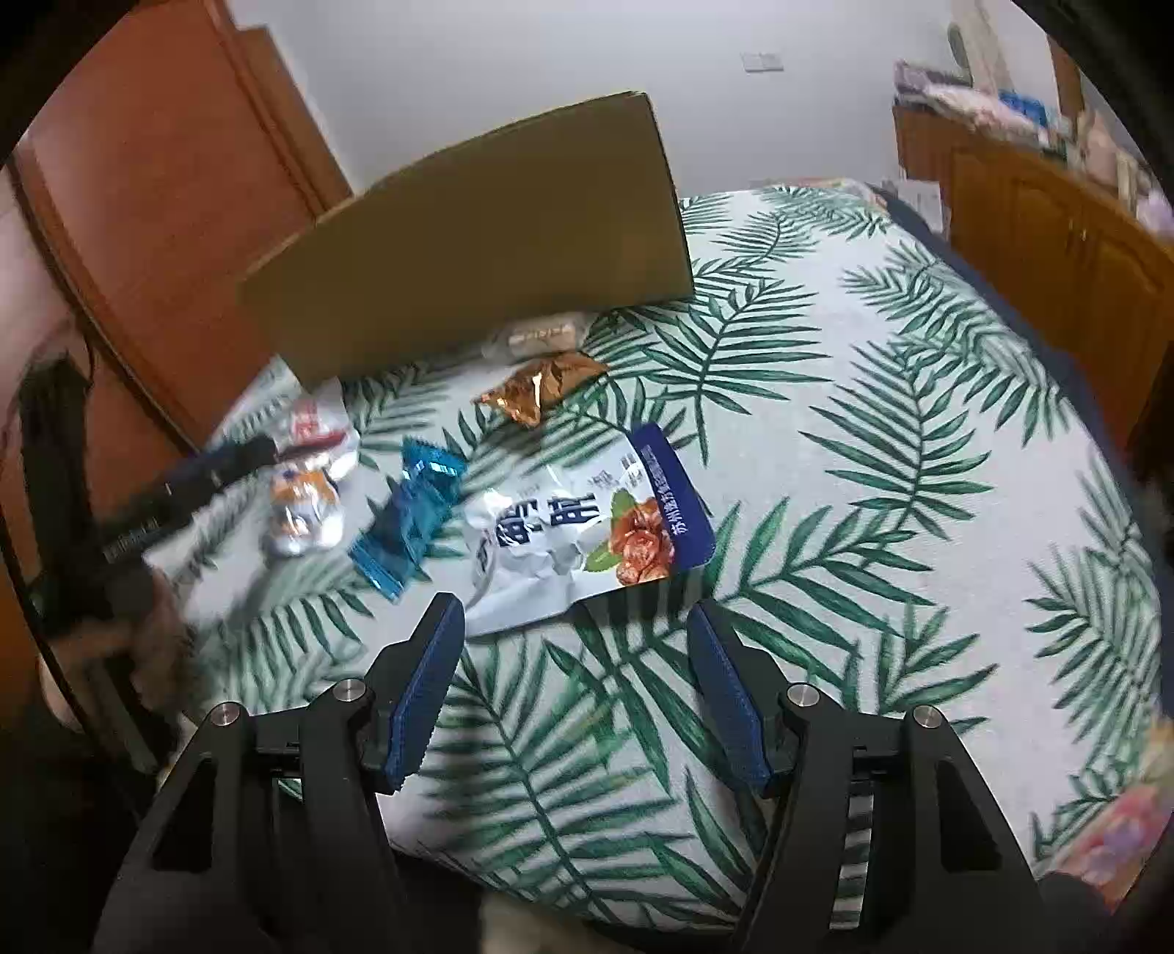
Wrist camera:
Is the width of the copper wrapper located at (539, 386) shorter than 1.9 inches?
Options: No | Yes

Yes

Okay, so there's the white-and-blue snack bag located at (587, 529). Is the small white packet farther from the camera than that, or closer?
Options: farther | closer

farther

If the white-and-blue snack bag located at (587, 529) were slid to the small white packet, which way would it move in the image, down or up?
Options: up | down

up

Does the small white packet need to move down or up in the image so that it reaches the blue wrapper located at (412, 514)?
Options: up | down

down

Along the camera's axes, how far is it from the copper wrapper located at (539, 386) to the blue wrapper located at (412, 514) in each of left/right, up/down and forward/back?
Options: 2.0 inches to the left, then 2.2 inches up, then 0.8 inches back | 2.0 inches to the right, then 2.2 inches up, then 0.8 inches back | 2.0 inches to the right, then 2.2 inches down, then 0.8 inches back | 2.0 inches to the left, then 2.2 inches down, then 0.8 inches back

2.0 inches to the left, then 2.2 inches down, then 0.8 inches back

